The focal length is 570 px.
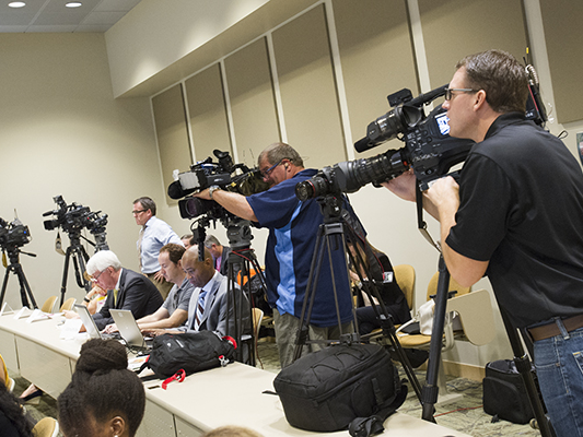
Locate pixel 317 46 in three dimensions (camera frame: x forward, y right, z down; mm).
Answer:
(4623, 215, -1408)

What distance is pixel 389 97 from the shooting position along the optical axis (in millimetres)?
1746

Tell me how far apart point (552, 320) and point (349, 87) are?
3432 millimetres

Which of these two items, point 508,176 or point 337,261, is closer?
point 508,176

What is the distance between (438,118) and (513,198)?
1.53 feet

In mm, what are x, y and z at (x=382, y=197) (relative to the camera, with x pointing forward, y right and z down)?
(4238, 681, -160)

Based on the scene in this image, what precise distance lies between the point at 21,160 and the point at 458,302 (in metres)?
5.80

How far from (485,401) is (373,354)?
1686 millimetres

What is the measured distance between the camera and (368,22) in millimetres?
4149

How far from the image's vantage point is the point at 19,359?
400cm

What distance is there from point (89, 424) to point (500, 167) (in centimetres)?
117

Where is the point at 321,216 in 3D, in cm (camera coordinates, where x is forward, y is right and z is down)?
(248, 13, -1)

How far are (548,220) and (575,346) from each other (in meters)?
0.27

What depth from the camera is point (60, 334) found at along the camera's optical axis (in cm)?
346

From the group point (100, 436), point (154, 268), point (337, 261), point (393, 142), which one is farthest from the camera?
point (154, 268)

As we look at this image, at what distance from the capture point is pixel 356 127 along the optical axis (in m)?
4.35

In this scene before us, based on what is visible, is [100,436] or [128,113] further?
[128,113]

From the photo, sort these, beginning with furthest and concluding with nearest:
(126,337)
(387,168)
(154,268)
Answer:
(154,268), (126,337), (387,168)

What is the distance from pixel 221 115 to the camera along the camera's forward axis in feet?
19.9

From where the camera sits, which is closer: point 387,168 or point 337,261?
point 387,168

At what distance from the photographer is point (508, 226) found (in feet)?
3.89

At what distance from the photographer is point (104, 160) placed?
7.36 meters

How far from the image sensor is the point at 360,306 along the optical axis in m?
3.97
